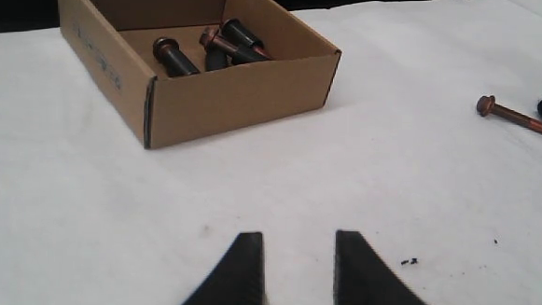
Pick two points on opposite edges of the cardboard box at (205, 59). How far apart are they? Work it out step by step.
True span ≈ 18.3 cm
Opposite edges: (79, 56), (337, 64)
Span in the image = √((337 - 79)² + (64 - 56)²) = 258 px
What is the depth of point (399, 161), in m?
0.332
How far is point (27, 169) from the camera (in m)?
0.246
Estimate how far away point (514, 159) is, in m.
0.370
